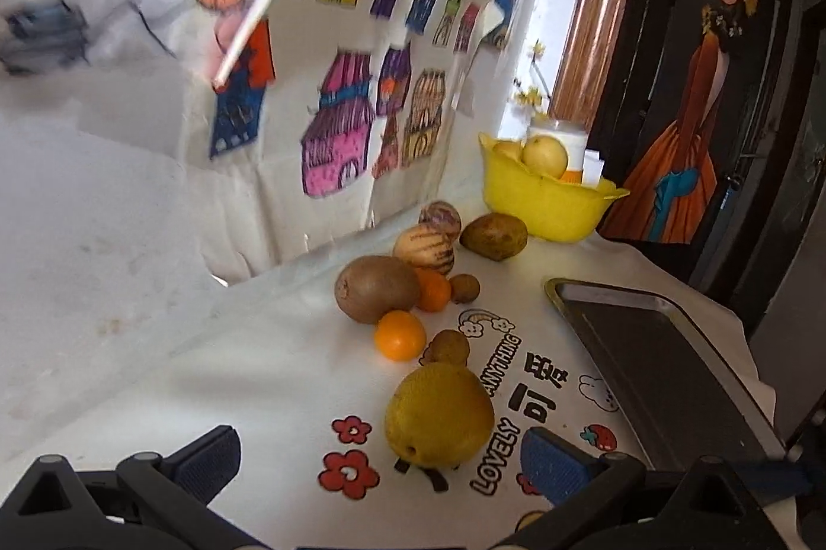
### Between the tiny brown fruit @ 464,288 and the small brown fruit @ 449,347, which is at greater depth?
Looks like the tiny brown fruit.

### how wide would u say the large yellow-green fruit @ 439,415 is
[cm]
Probably around 5.7 cm.

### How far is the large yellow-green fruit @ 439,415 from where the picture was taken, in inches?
Looks like 8.1 in.

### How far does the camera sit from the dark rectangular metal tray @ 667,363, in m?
It's about 0.373 m away.

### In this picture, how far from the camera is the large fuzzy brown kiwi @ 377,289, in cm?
Estimated at 29.6 cm.

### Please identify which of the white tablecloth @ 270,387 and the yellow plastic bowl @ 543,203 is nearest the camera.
The white tablecloth, it seems.

